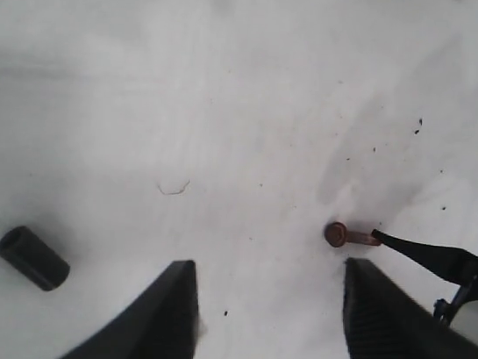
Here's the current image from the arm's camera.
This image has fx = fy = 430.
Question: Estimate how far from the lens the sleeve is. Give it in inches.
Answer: 9

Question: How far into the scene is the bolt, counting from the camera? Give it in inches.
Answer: 14

